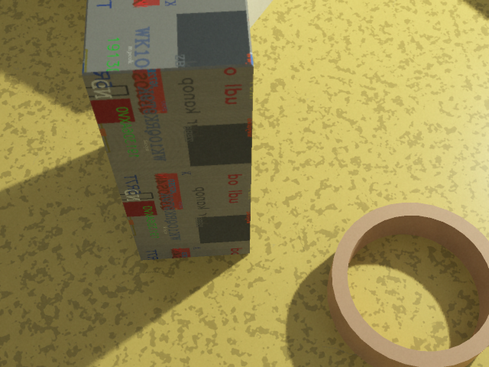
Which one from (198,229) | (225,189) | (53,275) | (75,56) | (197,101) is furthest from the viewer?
(75,56)

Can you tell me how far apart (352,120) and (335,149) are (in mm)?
25

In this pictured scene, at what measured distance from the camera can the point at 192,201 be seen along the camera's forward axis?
334 millimetres

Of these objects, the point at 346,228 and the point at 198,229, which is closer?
the point at 198,229

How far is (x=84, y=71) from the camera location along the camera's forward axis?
0.809 feet

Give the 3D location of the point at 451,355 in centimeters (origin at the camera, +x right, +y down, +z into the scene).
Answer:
(10.2, 8.5, 34.0)

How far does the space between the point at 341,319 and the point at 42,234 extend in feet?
0.584

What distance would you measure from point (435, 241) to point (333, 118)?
0.335 ft

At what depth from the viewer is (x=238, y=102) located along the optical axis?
0.877 feet

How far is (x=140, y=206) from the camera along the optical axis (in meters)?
0.335

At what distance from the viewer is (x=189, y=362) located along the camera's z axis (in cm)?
36.2

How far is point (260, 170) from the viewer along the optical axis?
42.1 cm

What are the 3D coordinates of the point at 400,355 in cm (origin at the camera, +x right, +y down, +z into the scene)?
(7.7, 8.5, 34.0)

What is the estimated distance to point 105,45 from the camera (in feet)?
0.829

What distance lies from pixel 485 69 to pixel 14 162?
0.312 m

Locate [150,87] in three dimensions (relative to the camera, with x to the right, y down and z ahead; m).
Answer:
(-0.035, -0.036, 0.255)

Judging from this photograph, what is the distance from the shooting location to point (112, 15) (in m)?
0.260

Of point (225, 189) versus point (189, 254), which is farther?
point (189, 254)

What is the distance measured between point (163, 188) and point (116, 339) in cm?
9.9

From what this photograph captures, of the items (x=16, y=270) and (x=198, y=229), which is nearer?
(x=198, y=229)

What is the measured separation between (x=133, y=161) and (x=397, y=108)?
211 millimetres

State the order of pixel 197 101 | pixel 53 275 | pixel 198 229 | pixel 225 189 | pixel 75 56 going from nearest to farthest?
pixel 197 101 < pixel 225 189 < pixel 198 229 < pixel 53 275 < pixel 75 56

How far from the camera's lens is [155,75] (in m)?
0.249
